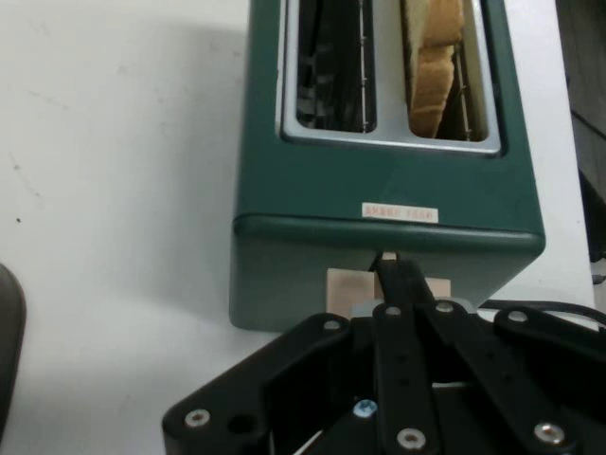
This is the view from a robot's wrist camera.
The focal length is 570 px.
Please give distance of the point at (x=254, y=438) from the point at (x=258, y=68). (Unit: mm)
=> Just about 183 millimeters.
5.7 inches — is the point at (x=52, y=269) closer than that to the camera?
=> no
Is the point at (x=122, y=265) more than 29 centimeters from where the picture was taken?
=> yes
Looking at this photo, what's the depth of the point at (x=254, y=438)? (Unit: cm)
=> 10.1 centimeters from the camera.
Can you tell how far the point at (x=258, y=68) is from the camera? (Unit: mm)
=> Close to 250 millimeters.
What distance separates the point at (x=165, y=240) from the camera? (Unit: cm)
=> Its depth is about 37.5 centimeters.
